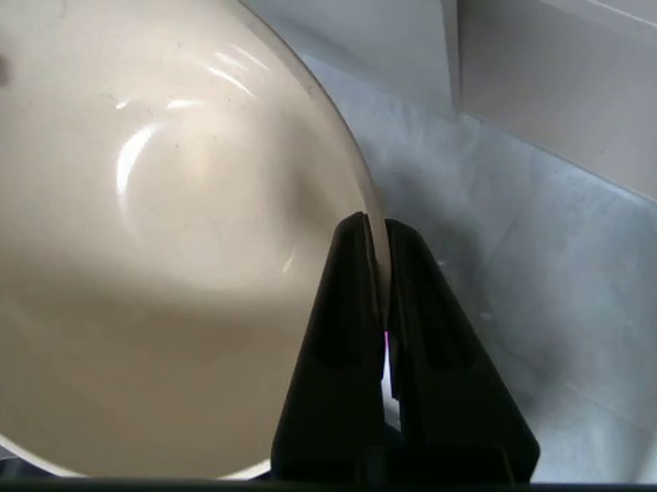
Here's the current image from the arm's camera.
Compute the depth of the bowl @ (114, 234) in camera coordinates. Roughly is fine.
0.19m.
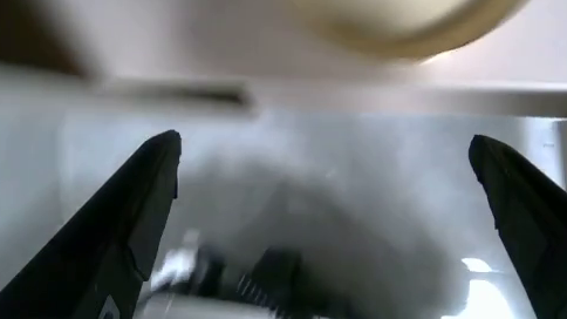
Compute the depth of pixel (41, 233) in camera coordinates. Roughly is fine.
0.70m.
